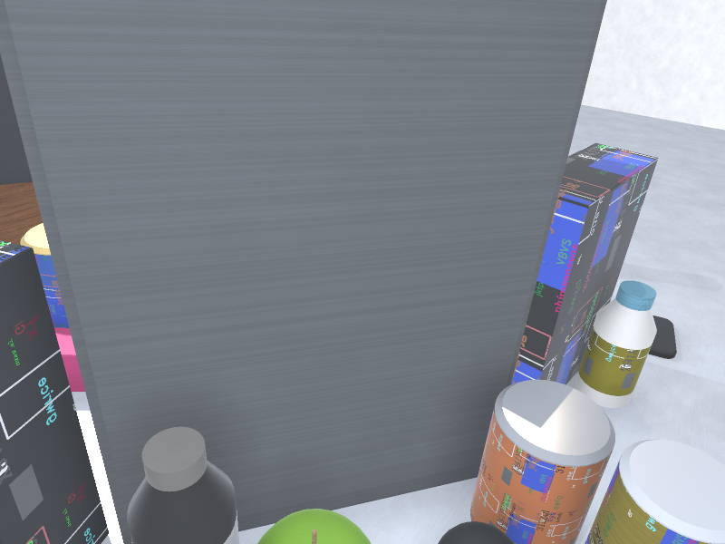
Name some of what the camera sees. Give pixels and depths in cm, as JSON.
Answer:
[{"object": "can", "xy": [542, 462], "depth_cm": 32.1}, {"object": "bottle", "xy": [618, 346], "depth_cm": 48.5}]

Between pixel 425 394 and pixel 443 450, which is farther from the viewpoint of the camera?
pixel 443 450

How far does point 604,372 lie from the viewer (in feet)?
1.649

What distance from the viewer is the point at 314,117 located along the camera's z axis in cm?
25.7

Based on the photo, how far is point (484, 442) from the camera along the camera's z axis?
418 millimetres

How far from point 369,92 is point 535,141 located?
0.100 metres

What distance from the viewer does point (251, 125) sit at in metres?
0.250

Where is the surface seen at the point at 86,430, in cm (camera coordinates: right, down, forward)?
(-22.9, 13.1, 45.6)

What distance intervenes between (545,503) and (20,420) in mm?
299

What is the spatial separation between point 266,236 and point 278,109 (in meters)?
0.064

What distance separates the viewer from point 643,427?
0.497 metres

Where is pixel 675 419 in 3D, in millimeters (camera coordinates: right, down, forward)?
(290, 136, 509)

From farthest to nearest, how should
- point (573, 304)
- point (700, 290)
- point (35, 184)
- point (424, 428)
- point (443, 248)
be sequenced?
point (700, 290) → point (573, 304) → point (424, 428) → point (443, 248) → point (35, 184)

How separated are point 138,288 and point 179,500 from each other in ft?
0.351

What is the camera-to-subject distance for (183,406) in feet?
1.040

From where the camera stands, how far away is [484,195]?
307 mm

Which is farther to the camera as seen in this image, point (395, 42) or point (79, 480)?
point (79, 480)

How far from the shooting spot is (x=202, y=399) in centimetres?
31.8
